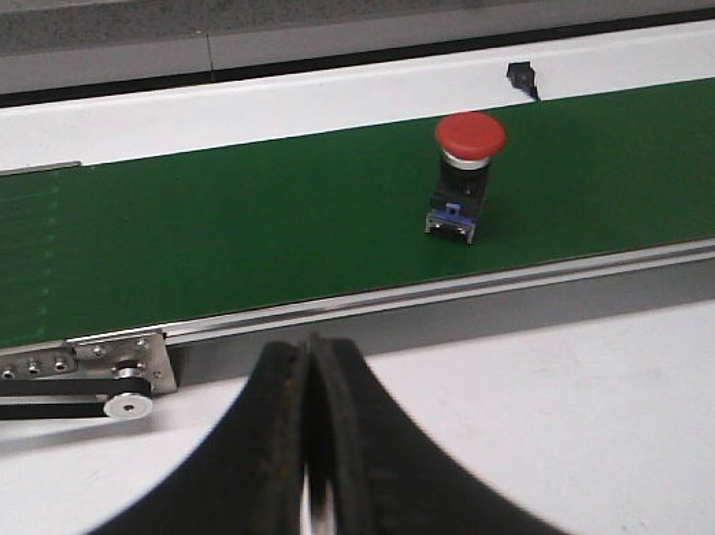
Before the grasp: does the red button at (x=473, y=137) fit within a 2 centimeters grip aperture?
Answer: No
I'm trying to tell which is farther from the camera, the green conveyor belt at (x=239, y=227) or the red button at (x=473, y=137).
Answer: green conveyor belt
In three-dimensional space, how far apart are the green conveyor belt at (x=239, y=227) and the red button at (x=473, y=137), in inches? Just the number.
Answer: 6.2
